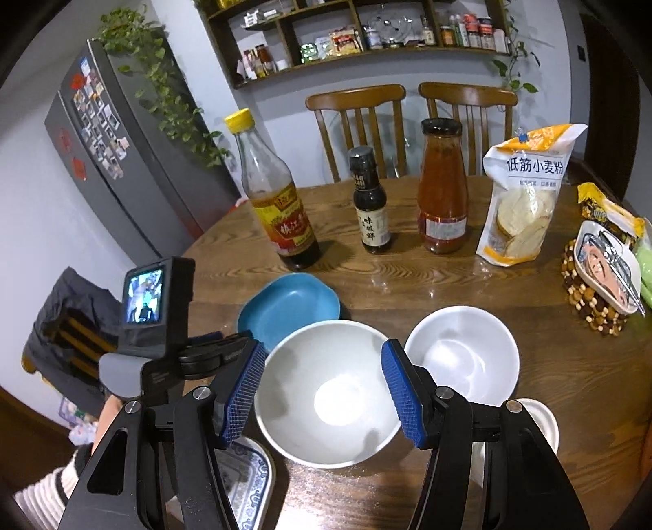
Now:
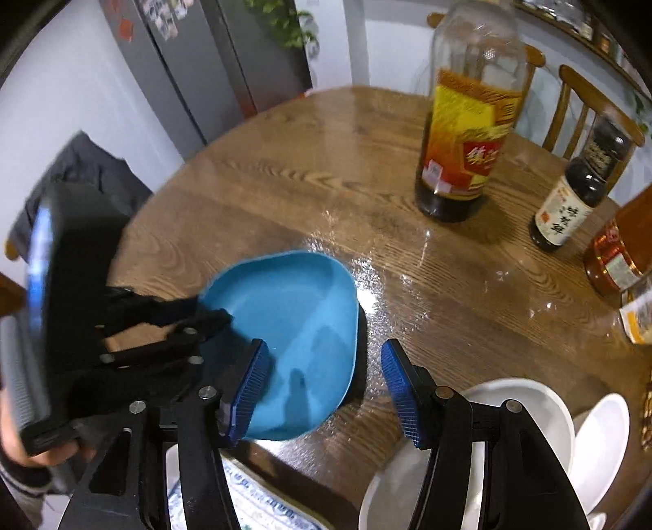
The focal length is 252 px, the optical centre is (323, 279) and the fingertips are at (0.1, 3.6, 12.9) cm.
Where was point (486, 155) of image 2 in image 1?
[290, 226]
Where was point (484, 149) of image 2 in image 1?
[286, 224]
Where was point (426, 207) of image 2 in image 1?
[288, 266]
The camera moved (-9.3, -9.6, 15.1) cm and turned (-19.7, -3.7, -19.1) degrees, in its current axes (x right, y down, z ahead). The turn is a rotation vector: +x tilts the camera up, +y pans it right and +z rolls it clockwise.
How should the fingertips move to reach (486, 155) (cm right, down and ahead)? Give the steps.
Same point in image 1: (290, 226)
Lens distortion: too large to triangulate
Depth by eye: about 13.1 cm
Right of the camera: about 11.2 cm
Down from the camera: about -8.5 cm
From the fingertips = (right, down, depth) - fingertips = (11.2, -8.5, 13.1) - (0.1, 3.6, 12.9) = (11.1, -12.1, 0.2) cm
Is that point where the fingertips would close? no
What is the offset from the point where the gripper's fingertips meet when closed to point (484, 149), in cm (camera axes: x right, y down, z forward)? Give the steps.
Same point in image 1: (286, 224)
Lens distortion: too large to triangulate
Depth by eye: about 12.6 cm
Right of the camera: about 10.7 cm
Down from the camera: about -8.6 cm
From the fingertips = (right, down, depth) - fingertips = (10.7, -8.6, 12.6) - (0.1, 3.6, 12.9) = (10.6, -12.2, -0.3) cm
Is that point where the fingertips would close? no
